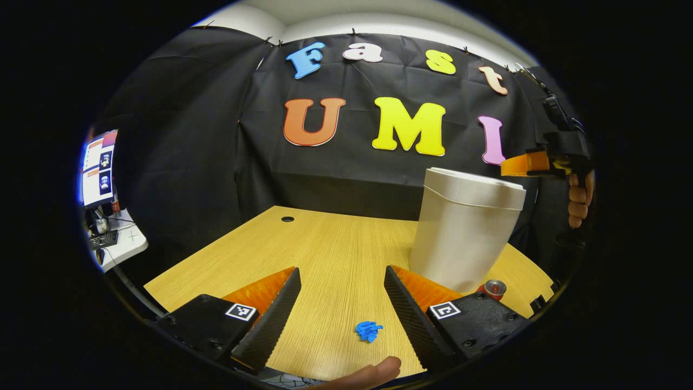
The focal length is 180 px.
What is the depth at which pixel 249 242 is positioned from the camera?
0.418m

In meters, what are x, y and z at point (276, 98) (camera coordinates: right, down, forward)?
(-0.331, -0.558, 0.658)

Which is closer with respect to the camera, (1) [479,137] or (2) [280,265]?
(2) [280,265]

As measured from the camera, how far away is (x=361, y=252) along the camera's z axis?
0.439 metres

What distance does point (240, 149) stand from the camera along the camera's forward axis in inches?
27.06

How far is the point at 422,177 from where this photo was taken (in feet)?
2.319

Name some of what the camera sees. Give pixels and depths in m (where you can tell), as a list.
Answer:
- small blue crumpled paper (368,331)
- monitor (100,168)
- red pop can (494,288)
- white desktop bin (465,227): 0.219 m
- wooden desk (325,244): 0.468 m

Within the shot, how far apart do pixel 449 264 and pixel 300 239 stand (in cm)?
39.1

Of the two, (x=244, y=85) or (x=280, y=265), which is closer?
(x=280, y=265)

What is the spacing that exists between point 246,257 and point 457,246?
0.442 meters

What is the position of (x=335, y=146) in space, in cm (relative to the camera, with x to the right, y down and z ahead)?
(-3.9, -25.7, 70.8)

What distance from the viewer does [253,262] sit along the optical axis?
1.095 ft

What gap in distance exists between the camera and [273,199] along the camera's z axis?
780 mm

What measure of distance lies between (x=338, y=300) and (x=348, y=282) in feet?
0.196

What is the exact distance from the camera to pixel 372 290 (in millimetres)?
293

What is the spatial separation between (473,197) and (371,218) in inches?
19.60

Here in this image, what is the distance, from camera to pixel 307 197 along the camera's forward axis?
75.5cm

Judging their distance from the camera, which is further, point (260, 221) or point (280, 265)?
point (260, 221)
